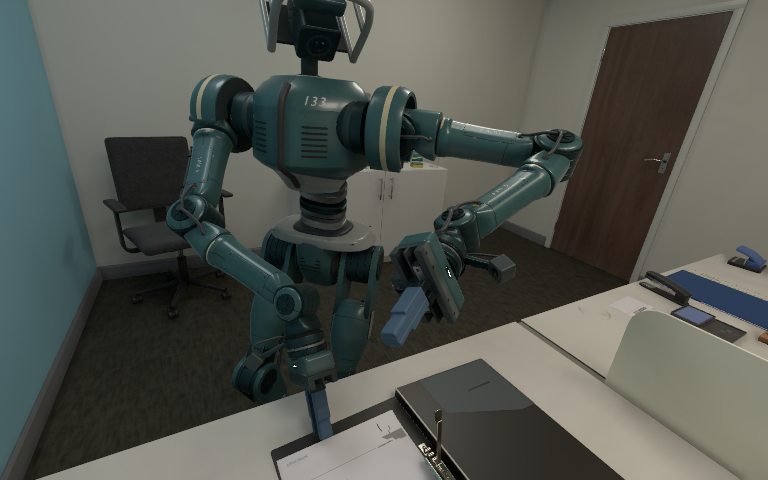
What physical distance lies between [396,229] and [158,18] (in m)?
2.04

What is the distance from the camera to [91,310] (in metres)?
2.02

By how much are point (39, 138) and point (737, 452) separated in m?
2.67

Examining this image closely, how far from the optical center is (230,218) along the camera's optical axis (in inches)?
102.62

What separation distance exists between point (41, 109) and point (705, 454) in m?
2.78

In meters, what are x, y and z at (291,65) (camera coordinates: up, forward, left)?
(1.242, 2.430, 0.659)

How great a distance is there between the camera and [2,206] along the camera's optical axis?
127.5 centimetres

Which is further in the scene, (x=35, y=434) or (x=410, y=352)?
(x=410, y=352)

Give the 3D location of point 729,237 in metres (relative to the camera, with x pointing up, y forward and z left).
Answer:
(0.017, 2.345, -2.374)

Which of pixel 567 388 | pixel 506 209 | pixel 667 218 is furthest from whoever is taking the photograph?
pixel 667 218

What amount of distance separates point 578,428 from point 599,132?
311.3 cm

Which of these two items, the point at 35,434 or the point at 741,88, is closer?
the point at 35,434

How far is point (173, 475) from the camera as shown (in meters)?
0.50

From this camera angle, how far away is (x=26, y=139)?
1.54 m

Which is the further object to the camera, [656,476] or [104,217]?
[104,217]

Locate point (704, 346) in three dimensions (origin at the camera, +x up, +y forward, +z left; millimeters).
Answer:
(-183, 586, -551)

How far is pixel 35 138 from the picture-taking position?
1.63 m

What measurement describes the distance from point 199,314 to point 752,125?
3.68 metres

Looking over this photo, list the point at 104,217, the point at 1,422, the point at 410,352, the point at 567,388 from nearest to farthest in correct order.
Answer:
1. the point at 567,388
2. the point at 1,422
3. the point at 410,352
4. the point at 104,217

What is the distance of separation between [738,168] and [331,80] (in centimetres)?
290.9

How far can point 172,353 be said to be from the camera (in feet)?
5.74

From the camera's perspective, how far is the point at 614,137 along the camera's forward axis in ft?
9.53

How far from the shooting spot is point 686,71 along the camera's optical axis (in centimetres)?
244.3
